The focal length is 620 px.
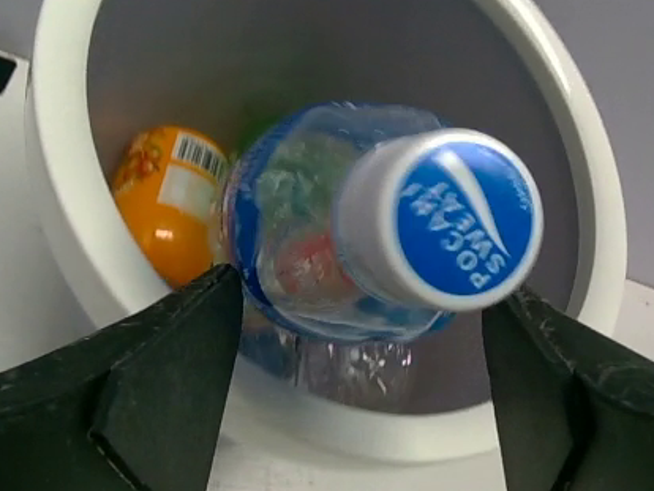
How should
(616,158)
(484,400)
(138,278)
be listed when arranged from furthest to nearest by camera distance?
(616,158)
(484,400)
(138,278)

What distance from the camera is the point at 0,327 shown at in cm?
41.4

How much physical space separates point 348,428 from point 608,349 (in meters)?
0.118

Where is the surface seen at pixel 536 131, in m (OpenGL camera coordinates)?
(0.110, 0.060, -0.315)

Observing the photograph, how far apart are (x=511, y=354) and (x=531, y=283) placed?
198 mm

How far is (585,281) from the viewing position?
10.48 inches

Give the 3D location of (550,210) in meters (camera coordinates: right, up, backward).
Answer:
(0.114, 0.018, -0.306)

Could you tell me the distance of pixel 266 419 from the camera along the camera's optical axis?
190 millimetres

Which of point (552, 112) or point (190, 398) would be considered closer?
point (190, 398)

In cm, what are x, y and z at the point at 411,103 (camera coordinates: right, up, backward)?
(5.1, 8.6, -36.7)

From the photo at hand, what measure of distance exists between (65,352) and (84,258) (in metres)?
0.091

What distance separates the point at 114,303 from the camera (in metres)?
0.181

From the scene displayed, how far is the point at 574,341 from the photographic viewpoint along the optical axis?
93 mm

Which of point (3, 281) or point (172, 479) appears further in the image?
point (3, 281)

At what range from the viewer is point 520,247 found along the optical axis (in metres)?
0.101

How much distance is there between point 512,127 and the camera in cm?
32.6

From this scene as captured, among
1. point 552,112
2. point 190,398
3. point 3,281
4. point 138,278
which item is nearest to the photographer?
point 190,398

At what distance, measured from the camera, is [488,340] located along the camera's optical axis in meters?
0.135

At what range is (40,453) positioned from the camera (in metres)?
0.069

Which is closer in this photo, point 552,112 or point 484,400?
point 484,400

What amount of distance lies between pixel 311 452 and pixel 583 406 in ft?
0.443

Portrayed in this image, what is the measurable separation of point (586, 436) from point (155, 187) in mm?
301

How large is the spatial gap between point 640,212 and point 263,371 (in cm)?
48.5
